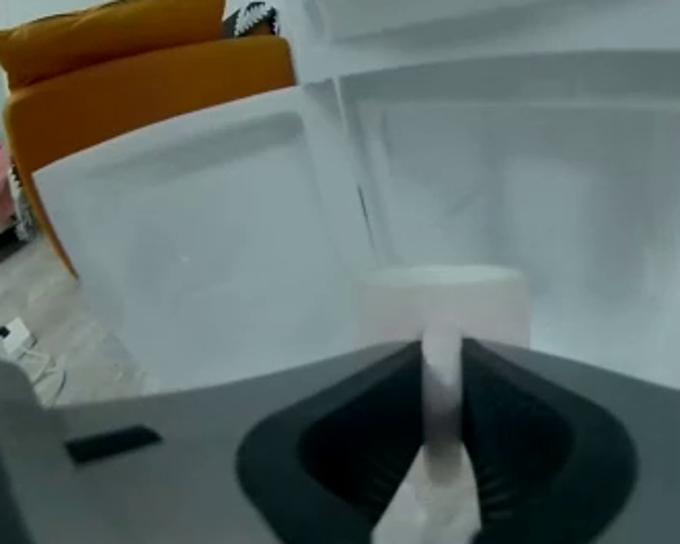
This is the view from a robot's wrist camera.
### Point to a white paper cup, then give the depth in metres.
(x=442, y=298), 0.119 m

